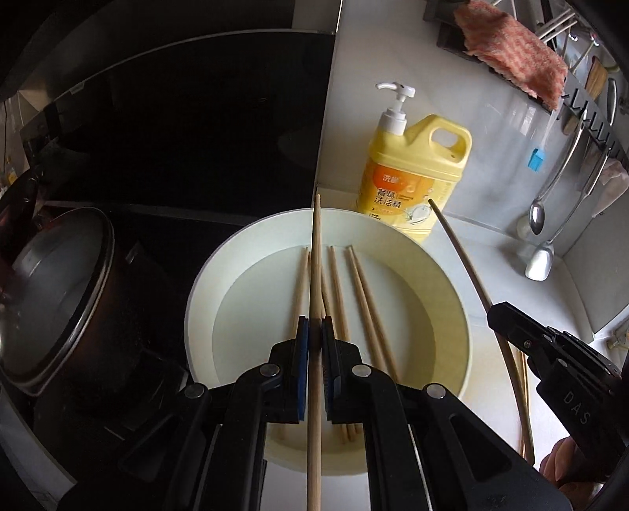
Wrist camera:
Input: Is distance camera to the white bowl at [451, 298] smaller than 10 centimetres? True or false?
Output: false
